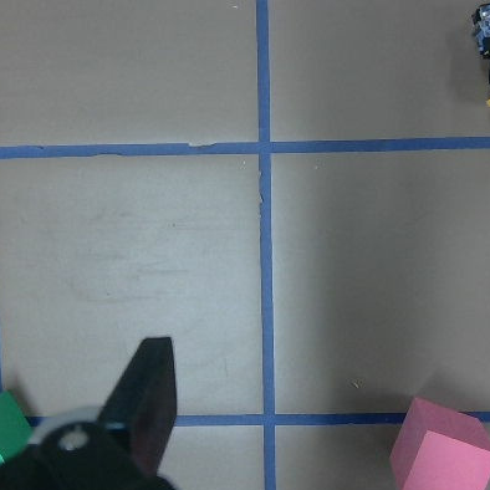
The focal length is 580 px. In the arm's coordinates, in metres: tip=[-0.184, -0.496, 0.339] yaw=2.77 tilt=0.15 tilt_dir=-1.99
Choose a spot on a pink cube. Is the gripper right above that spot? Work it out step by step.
Pink cube: at (443, 458)
Spot straight below the gripper: (326, 230)
Gap right in the picture ≈ 0.088 m
Gap up in the picture ≈ -0.173 m
Picture right, in the arm's axes = (cos(yaw), sin(yaw)) = (cos(2.77), sin(2.77)) = (-0.932, 0.363)
Picture up, in the arm's axes = (-sin(yaw), cos(yaw)) = (-0.363, -0.932)
Move = gap right × picture right + gap up × picture up = 0.088 × (-0.932, 0.363) + (-0.173) × (-0.363, -0.932) = (-0.019, 0.193) m
New position = tip + move = (-0.184, -0.496) + (-0.019, 0.193) = (-0.203, -0.303) m
Length of the move = √((-0.019)² + 0.193²) = 0.194 m
Lined up (within 0.02 m)? 0.194 ≥ 0.02, so no
